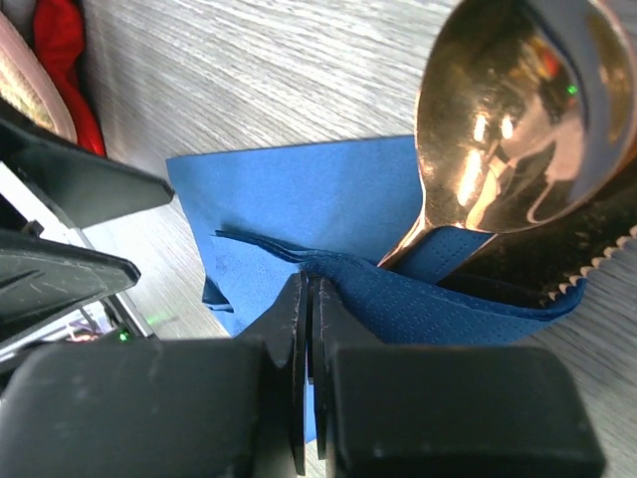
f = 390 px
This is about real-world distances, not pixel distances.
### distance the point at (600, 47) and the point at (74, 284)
0.194 m

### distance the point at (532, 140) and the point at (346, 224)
0.065 m

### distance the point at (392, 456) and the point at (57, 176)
0.246 m

